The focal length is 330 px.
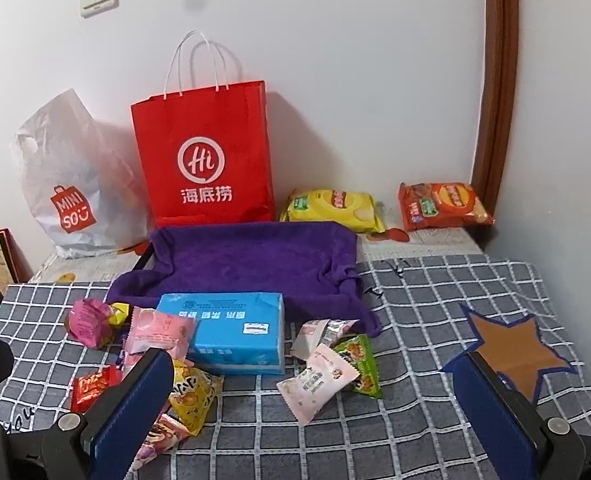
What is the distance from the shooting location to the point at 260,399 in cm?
32.3

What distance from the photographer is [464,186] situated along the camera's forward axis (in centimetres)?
64.3

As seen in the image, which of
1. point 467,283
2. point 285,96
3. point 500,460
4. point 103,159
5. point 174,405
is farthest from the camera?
point 285,96

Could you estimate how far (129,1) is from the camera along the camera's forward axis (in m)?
0.461

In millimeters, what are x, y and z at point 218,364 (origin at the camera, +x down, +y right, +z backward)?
(133, -84, -337)

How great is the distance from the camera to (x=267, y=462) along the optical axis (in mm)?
253

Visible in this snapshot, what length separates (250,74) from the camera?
56.9cm

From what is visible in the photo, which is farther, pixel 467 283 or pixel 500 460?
pixel 467 283

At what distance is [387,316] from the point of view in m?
0.413

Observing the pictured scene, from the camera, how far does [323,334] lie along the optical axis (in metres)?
0.370

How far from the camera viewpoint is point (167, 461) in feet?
0.821

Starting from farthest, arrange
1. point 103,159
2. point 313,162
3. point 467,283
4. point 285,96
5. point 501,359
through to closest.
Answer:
point 313,162
point 285,96
point 103,159
point 467,283
point 501,359

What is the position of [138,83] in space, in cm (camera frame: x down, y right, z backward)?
(-31.1, -31.1, -55.5)

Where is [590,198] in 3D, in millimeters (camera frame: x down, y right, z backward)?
(-73, 451, -360)

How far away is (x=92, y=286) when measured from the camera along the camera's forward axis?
48.2 centimetres

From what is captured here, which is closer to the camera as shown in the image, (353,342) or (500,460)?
(500,460)

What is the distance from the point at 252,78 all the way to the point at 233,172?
19.2cm

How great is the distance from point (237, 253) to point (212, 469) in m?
0.366

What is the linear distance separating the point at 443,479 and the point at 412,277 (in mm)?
308

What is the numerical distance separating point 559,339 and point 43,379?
2.355 feet

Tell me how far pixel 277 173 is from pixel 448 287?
40.2 cm

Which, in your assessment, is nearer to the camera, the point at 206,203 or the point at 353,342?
the point at 353,342

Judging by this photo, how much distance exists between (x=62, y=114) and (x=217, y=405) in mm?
512
